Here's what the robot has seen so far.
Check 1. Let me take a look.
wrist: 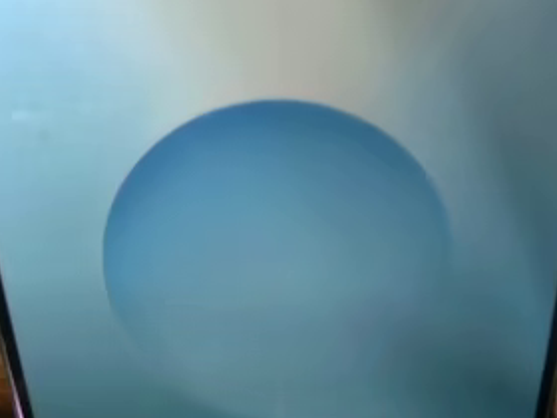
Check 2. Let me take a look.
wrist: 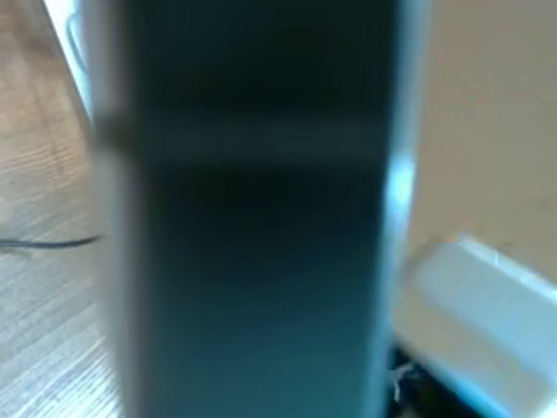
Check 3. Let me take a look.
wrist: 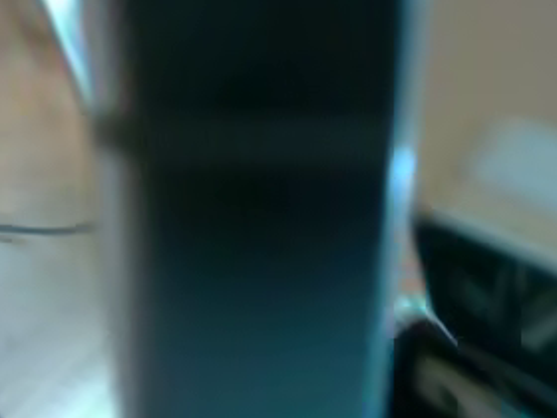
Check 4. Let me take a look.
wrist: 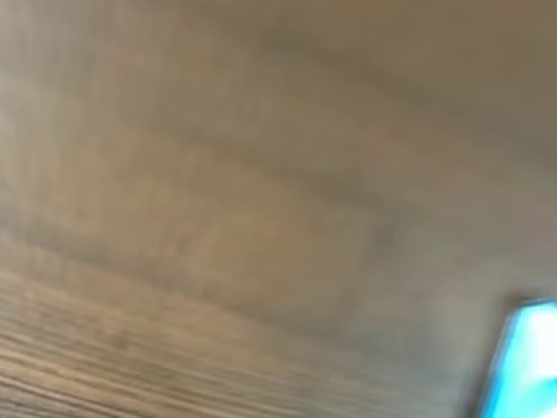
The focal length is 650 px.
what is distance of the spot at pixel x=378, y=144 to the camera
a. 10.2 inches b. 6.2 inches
a

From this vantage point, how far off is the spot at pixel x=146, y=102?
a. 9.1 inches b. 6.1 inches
a

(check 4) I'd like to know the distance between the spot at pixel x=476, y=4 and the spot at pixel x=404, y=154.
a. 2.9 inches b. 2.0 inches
a

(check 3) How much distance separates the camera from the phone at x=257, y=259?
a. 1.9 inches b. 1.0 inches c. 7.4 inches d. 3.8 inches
a

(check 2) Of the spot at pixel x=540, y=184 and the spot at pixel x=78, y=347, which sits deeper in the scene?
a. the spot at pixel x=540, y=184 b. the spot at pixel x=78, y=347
a

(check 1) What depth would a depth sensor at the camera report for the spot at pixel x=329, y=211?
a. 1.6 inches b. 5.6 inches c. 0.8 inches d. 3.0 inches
d

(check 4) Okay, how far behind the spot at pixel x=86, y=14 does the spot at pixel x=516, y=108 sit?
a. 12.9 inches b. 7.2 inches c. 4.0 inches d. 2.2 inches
d

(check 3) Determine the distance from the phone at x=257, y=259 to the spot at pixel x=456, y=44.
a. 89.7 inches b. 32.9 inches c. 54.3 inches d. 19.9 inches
b

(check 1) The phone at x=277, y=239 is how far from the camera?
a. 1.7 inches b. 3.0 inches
b

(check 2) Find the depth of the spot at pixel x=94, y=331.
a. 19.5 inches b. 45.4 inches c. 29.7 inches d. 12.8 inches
a

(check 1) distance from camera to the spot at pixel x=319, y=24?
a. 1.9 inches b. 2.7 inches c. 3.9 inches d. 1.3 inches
b

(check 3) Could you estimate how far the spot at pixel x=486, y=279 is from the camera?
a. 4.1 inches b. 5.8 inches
a

